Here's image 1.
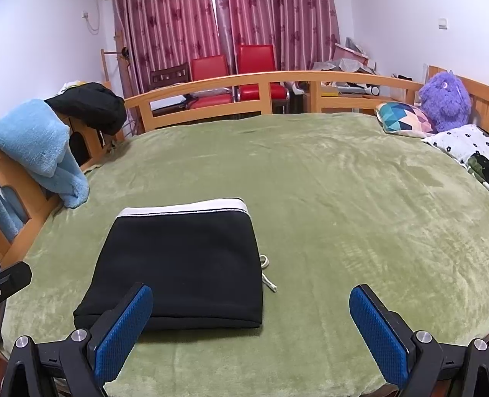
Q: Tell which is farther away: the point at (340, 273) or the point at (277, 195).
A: the point at (277, 195)
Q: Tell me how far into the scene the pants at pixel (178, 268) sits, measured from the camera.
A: 371 mm
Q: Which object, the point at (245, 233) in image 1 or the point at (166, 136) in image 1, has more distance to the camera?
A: the point at (166, 136) in image 1
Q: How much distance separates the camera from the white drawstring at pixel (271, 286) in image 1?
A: 369 mm
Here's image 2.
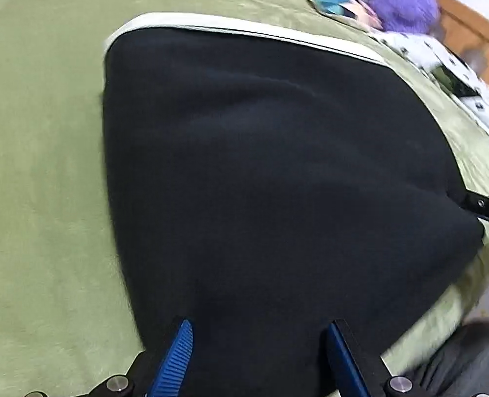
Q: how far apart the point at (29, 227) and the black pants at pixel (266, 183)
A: 144 mm
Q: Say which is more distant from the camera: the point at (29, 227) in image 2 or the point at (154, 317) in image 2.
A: the point at (29, 227) in image 2
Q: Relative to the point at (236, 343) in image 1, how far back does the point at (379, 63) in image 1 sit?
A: 1435 mm
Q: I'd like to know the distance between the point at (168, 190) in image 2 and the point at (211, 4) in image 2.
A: 671 mm
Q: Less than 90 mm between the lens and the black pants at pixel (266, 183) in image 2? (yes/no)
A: no
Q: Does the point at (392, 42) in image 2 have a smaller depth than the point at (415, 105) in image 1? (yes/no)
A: yes
